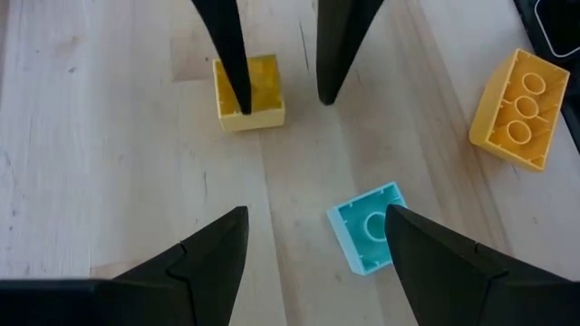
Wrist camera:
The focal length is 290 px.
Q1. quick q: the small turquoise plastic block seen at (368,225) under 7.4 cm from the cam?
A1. Nope.

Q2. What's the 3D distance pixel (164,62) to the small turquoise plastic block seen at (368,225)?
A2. 14.2 cm.

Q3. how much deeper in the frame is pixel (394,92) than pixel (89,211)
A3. 3.2 cm.

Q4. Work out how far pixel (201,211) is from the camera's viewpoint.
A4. 14.7 cm.

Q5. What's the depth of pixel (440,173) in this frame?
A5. 16.3 cm.

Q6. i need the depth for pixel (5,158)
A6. 14.5 cm.

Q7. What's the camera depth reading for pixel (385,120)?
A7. 16.9 cm.

